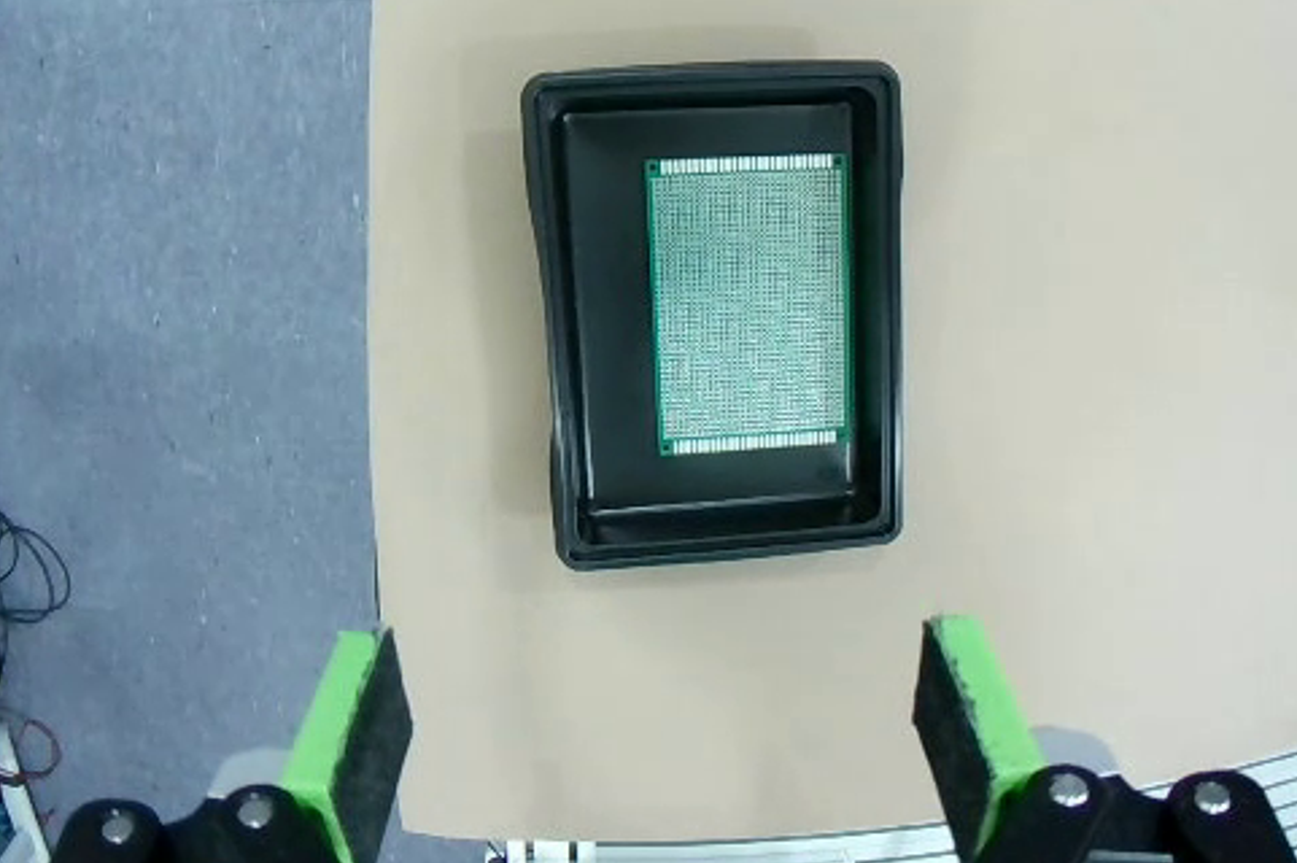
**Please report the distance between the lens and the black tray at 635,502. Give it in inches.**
roughly 15.8 in

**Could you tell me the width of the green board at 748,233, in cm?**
roughly 7.9 cm

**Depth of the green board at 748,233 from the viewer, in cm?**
roughly 38.1 cm

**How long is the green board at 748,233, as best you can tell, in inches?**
roughly 4.7 in

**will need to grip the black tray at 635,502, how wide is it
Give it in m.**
roughly 0.131 m

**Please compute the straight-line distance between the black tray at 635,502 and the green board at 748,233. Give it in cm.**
roughly 12.0 cm

